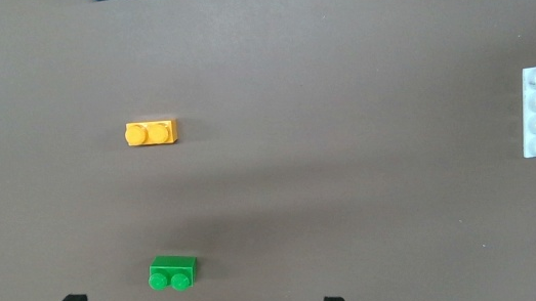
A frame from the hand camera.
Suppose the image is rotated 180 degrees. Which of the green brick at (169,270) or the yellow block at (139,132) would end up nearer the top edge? the green brick
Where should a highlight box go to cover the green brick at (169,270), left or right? left
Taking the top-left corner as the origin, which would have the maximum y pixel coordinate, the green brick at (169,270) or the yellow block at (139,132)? the green brick
